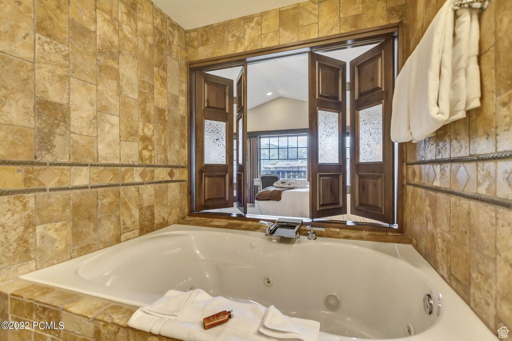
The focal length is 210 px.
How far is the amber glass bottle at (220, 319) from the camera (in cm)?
70.1
